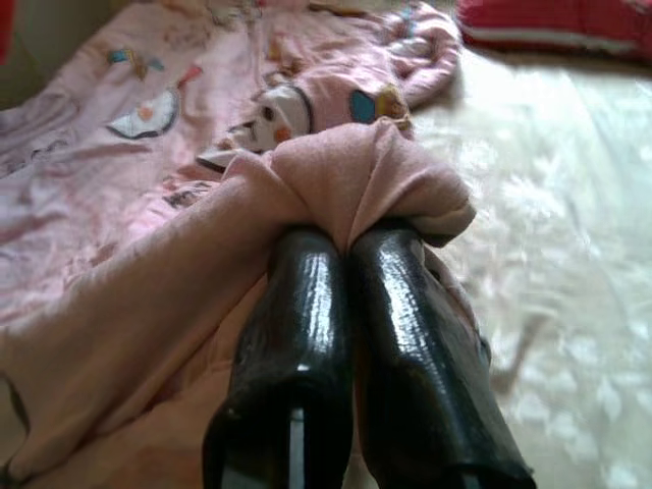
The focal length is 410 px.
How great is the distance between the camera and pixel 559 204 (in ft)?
1.815

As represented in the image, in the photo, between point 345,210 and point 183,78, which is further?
point 183,78

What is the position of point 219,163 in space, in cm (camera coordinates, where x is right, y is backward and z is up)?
(-13.7, -53.5, 9.9)

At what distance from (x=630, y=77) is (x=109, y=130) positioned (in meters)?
0.958

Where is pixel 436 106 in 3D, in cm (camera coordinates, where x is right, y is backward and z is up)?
(20.9, -75.4, 24.6)

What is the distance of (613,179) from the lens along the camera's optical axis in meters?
0.585

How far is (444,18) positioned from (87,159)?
2.384 ft

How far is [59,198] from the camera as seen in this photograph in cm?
54.6

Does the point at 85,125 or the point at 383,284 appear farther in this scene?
the point at 85,125

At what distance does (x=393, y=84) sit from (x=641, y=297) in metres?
0.409

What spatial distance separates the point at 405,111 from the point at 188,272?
0.560 m

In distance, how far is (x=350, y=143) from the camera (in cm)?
8.8

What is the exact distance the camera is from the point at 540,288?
1.481 ft

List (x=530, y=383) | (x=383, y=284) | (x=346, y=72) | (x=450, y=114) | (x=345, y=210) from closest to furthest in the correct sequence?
1. (x=383, y=284)
2. (x=345, y=210)
3. (x=530, y=383)
4. (x=346, y=72)
5. (x=450, y=114)

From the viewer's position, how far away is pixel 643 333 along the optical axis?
407mm

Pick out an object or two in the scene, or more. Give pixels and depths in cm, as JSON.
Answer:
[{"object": "blanket", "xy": [357, 183], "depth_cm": 8.7}]

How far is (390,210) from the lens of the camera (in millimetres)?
87

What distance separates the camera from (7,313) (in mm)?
423
